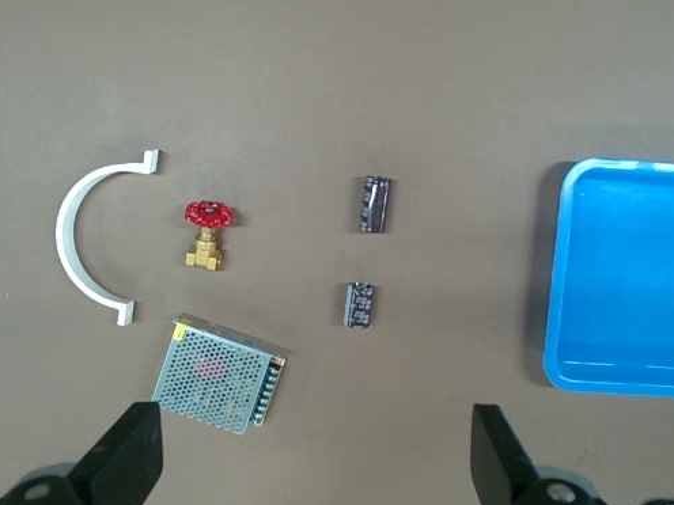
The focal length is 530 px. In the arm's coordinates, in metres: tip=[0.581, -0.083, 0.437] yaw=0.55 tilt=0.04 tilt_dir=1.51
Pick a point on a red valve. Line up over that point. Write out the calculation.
Red valve: pixel (204, 213)
Spot straight below the gripper: (332, 266)
Offset right in the image ≈ -0.136 m
Offset up in the image ≈ 0.065 m
Image right, in the arm's axes = (cos(yaw), sin(yaw)) = (cos(0.55), sin(0.55)) = (0.853, 0.523)
Image up, in the arm's axes = (-sin(yaw), cos(yaw)) = (-0.523, 0.853)
Move = offset right × image right + offset up × image up = -0.136 × (0.853, 0.523) + 0.065 × (-0.523, 0.853) = (-0.150, -0.016) m
Goal = tip + move = (0.581, -0.083) + (-0.150, -0.016) = (0.431, -0.099) m
Length of the move = √((-0.150)² + (-0.016)²) = 0.151 m
Lined up to begin with (within 0.02 m)? 0.151 ≥ 0.02, so no
